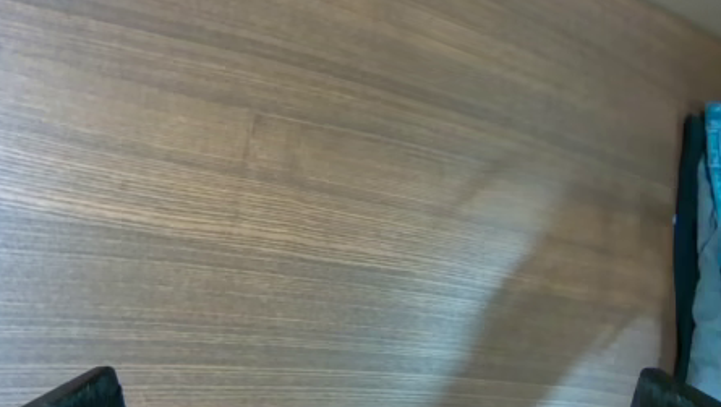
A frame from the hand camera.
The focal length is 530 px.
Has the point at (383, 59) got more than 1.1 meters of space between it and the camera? No.
